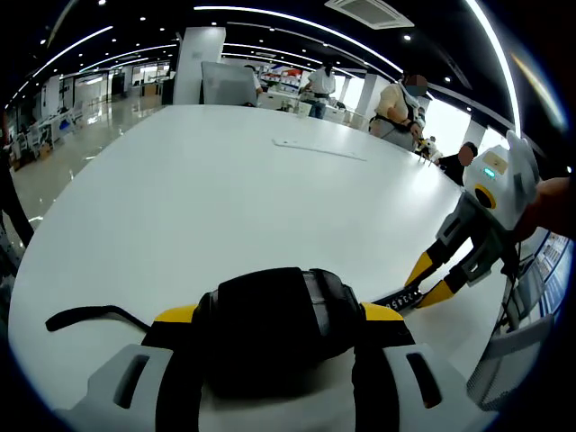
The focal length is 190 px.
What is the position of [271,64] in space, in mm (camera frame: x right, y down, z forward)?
(-411, -4996, 4547)

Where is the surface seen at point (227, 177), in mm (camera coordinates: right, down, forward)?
(-91, -69, 290)

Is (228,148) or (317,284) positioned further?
(228,148)

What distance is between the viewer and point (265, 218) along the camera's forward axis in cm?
23.6

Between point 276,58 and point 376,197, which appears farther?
point 276,58

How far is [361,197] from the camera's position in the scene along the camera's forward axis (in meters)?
0.347

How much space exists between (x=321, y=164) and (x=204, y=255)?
0.344m

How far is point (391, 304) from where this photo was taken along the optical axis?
15.6 cm

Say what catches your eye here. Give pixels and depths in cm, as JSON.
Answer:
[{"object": "tape measure case", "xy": [271, 319], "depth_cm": 6.9}]

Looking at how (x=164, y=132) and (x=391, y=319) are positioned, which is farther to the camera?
(x=164, y=132)

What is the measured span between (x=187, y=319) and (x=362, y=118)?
218.48 inches

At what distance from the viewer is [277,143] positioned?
46.5cm

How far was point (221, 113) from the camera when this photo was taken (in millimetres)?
660

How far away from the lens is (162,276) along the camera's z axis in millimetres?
144

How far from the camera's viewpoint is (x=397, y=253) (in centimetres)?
24.4

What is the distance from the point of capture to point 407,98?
3.333ft

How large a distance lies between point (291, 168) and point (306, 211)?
133 millimetres

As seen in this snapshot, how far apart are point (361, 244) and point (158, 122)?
697mm
